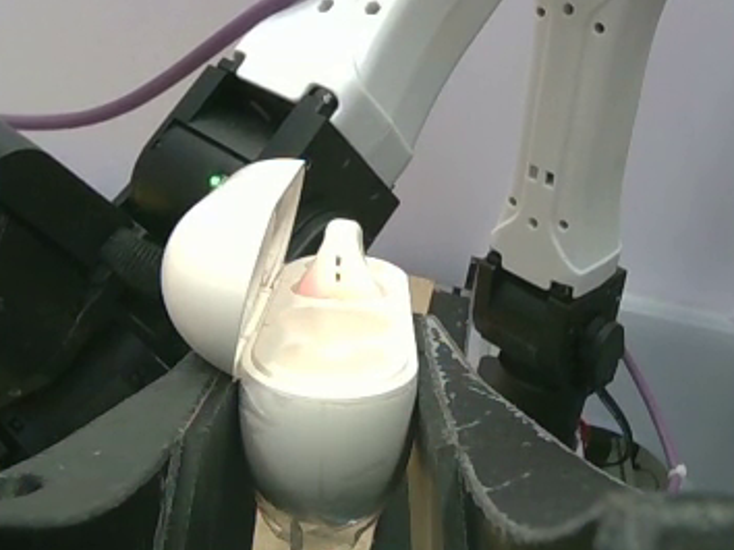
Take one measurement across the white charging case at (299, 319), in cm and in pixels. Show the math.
Physical span ≈ 5.1 cm
Edges: (228, 181), (388, 491)
Span in pixels = sqrt((388 - 228)^2 + (491 - 181)^2) = 349 px
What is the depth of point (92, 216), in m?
0.218
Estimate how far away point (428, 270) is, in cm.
83.6
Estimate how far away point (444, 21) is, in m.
0.292
